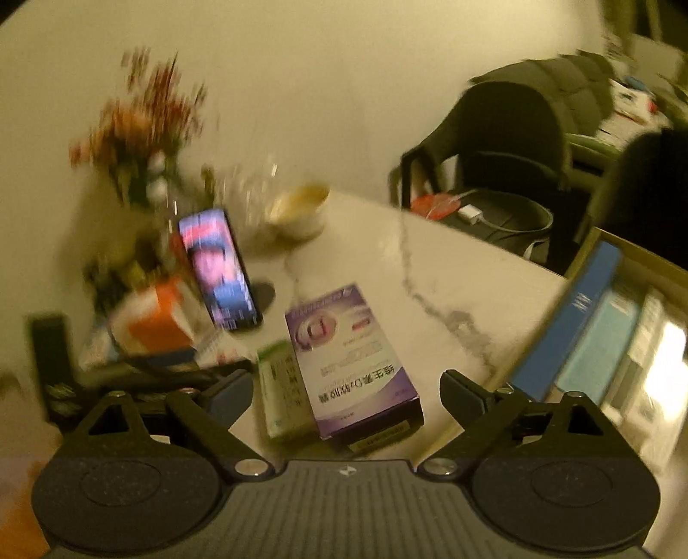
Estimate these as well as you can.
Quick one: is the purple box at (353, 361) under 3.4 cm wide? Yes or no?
No
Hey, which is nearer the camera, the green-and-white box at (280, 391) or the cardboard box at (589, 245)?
cardboard box
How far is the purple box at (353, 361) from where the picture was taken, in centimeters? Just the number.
24
